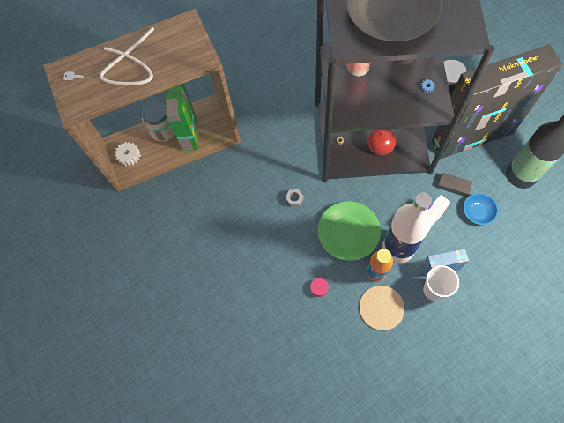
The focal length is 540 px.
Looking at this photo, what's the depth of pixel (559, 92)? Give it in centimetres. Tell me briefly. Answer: Approximately 142 centimeters.
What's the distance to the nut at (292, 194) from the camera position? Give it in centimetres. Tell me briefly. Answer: 134 centimeters or so.
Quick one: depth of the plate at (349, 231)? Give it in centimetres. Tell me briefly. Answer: About 130 centimeters.
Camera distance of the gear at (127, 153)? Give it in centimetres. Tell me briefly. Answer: 140 centimeters or so.
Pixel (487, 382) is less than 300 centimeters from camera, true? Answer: yep
